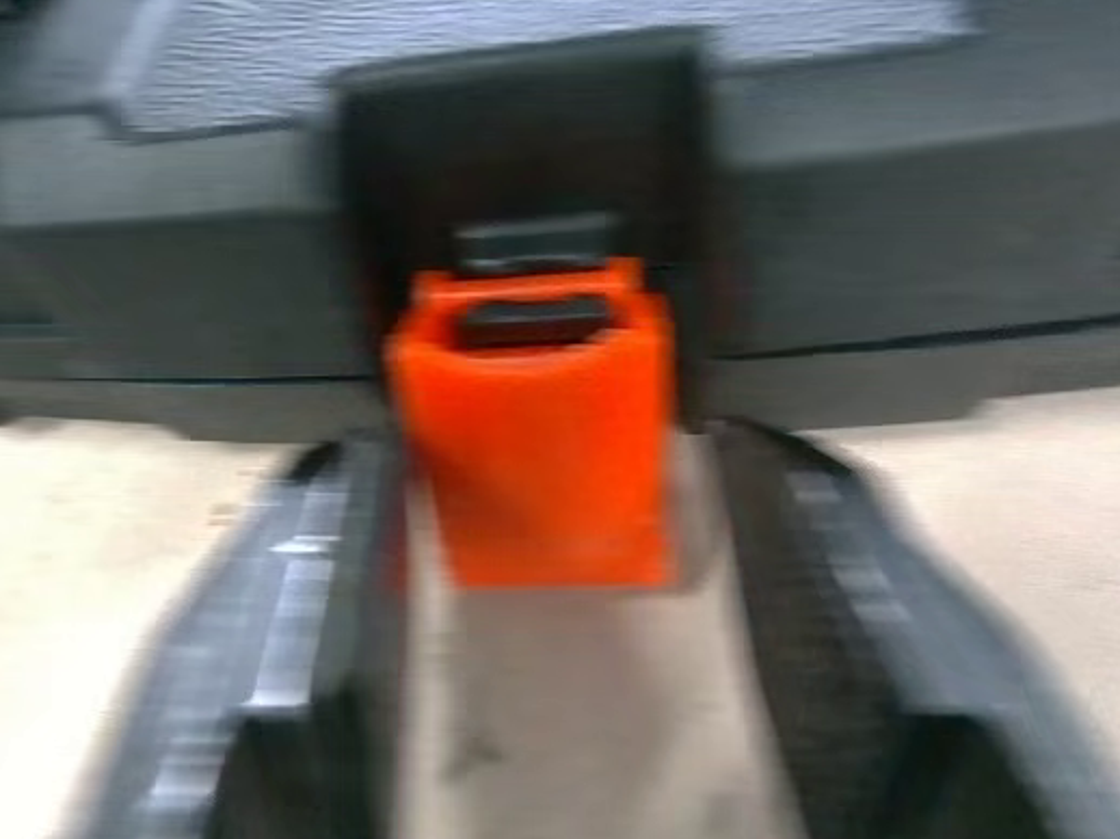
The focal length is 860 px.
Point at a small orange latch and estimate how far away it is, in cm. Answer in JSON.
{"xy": [532, 383], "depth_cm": 7.9}
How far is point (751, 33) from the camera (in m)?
0.08
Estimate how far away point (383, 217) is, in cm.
9.3
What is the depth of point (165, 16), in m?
0.10
